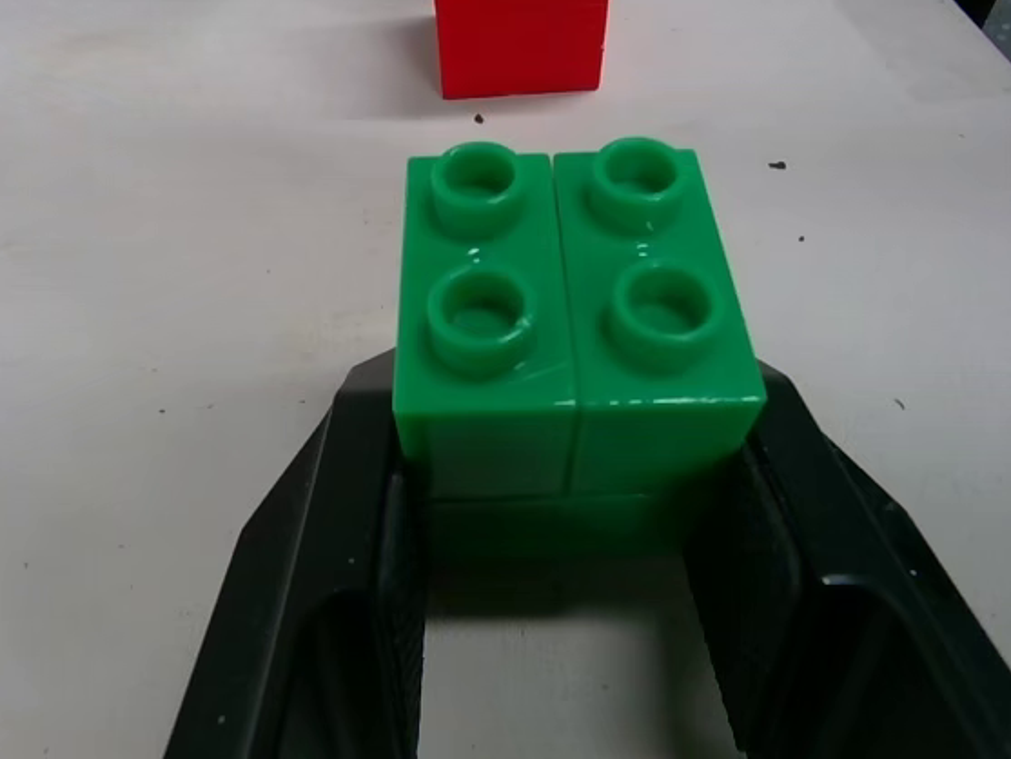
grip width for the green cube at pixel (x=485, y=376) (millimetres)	16
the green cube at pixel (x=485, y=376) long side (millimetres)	38
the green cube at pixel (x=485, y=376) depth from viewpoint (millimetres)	66
